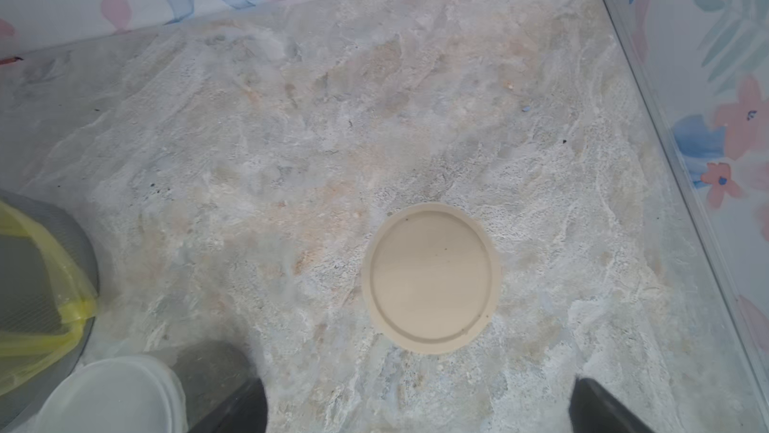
Question: Figure out the distance from the fingertips to the tan round lid at 431,262.
Answer: 9.4 centimeters

